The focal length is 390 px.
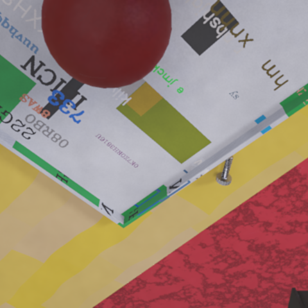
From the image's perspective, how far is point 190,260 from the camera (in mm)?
1336

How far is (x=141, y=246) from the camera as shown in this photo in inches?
14.22

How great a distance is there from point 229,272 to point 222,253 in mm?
110

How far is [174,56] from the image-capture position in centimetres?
24.4

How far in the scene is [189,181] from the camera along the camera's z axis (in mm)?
295

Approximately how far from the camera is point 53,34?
17.7 centimetres

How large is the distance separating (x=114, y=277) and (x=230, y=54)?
257 millimetres

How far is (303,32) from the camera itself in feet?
0.766

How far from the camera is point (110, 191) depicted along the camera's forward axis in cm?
31.6

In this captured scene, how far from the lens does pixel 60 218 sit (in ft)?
1.121

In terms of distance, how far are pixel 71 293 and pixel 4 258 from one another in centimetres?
8.3

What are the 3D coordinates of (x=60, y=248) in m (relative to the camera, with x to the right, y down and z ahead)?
(-0.090, 0.091, 0.367)

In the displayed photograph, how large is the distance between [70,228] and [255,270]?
1.149m

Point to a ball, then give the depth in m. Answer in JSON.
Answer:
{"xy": [106, 38], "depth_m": 0.170}

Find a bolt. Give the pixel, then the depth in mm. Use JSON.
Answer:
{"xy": [224, 174], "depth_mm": 295}

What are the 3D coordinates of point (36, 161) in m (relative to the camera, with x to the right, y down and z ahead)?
(-0.090, 0.006, 0.290)
